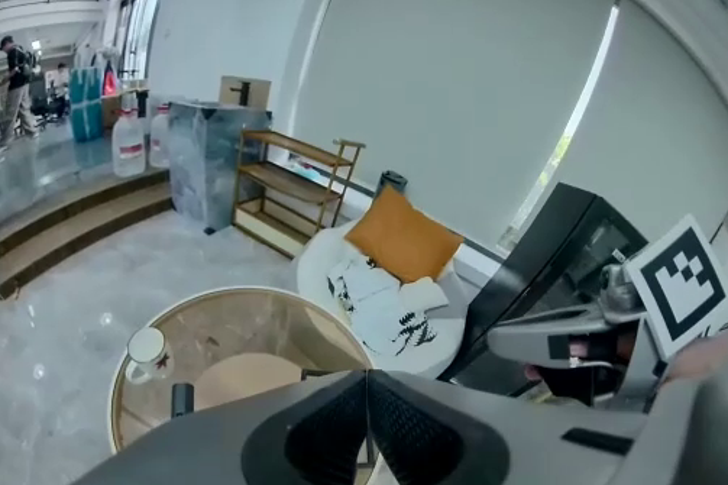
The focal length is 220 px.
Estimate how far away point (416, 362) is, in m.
0.854
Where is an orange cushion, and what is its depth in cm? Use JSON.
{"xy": [408, 243], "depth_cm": 114.7}
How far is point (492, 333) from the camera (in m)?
0.174
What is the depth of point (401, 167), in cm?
137.8
